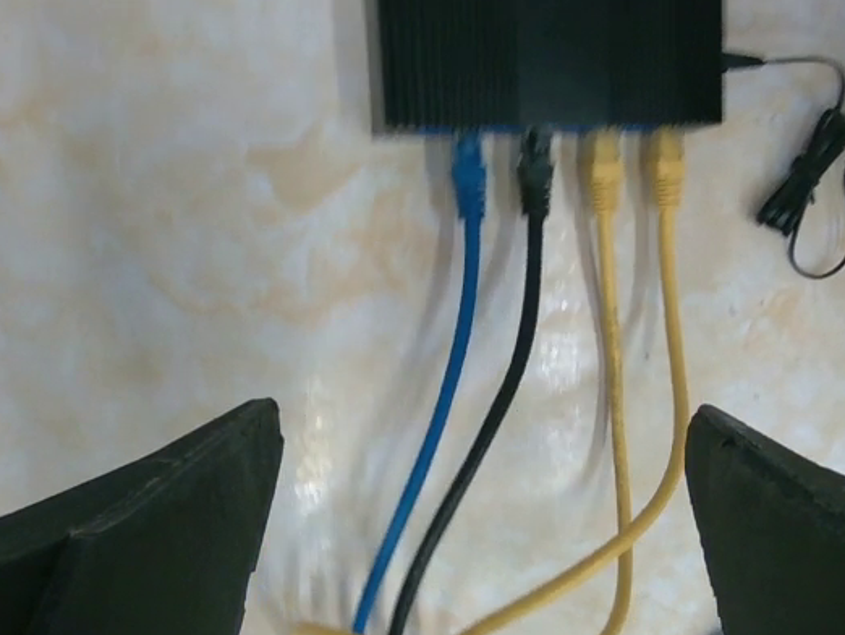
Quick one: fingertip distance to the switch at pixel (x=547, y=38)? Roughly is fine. approximately 17 centimeters
